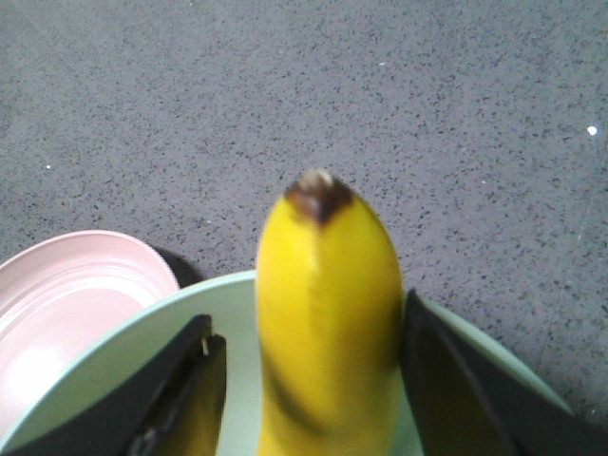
Seen from the camera, the banana located at column 328, row 314 lies at a depth of 107 millimeters.
Measured point to point, the banana located at column 328, row 314 and the spot at column 157, row 95 are 374 millimeters apart.
The camera sees the spot at column 157, row 95 at a depth of 429 millimeters.
Of the spot at column 256, row 28 and the spot at column 557, row 119, nearest the camera position is the spot at column 557, row 119.
From the viewpoint of this photo, the spot at column 232, row 169 is 345 millimeters away.
Between the spot at column 72, row 229 and the spot at column 72, row 81, the one that lies farther from the camera is the spot at column 72, row 81.
Relative to the camera, the spot at column 255, row 206 sits at a depth of 318 millimeters.
